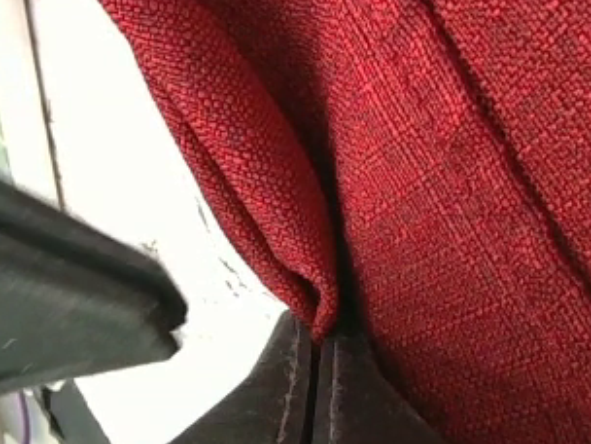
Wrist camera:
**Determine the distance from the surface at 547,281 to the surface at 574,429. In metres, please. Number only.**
0.022

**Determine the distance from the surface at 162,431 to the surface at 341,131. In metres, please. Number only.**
0.229

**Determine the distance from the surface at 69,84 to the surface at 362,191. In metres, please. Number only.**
0.168

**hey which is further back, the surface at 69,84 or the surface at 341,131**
surface at 69,84

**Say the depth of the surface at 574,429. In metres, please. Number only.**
0.100

